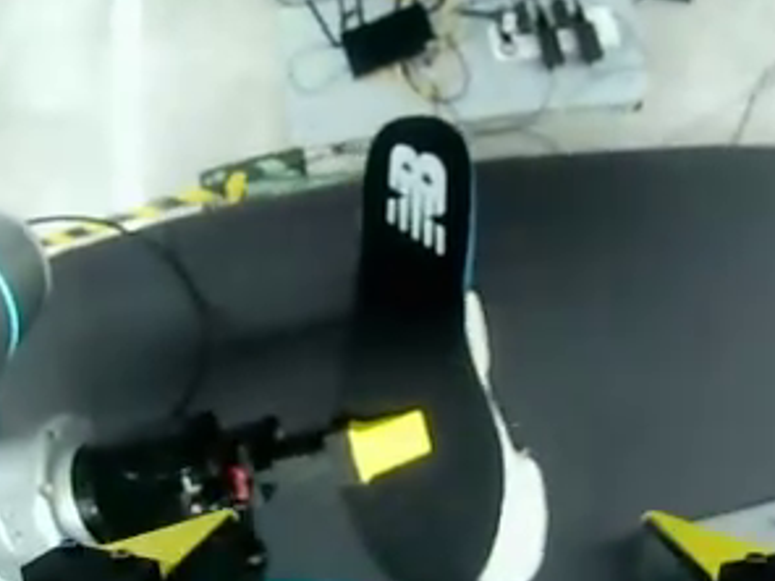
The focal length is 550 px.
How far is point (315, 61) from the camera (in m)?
1.137
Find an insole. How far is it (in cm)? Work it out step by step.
Position in the image: (414, 328)
Opposite edges: (343, 361), (468, 353)
Apparent size = sqrt((468 - 343)**2 + (361 - 353)**2) = 125 px
Real size ~ 6.3 cm
Distance = focal length * real size / apparent size = 550 * 6.3 / 125 = 27.7 cm
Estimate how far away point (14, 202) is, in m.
1.355
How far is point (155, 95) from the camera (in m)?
1.283
